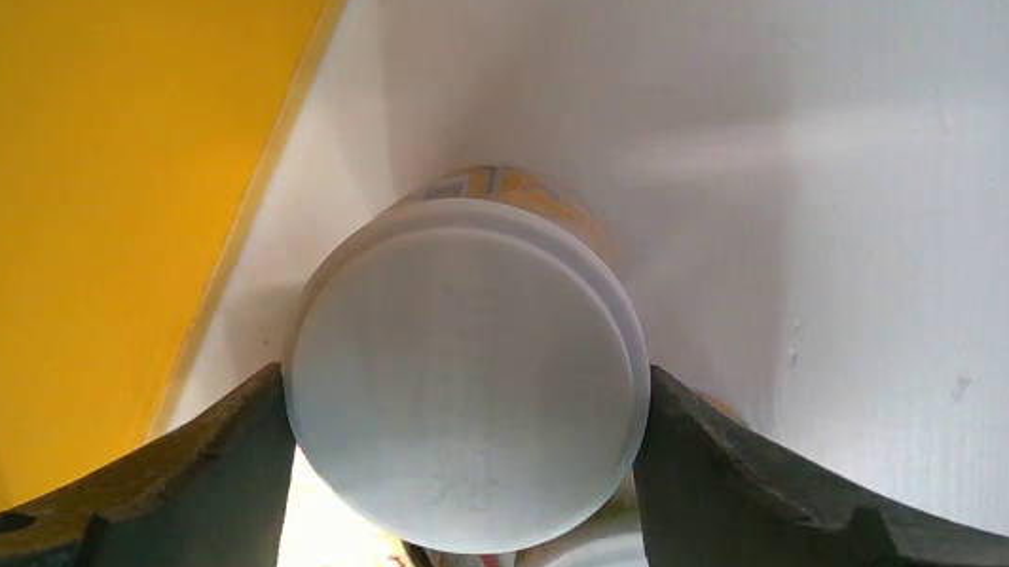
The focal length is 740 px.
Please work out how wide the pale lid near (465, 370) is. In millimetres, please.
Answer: 63
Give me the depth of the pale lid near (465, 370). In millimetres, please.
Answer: 130
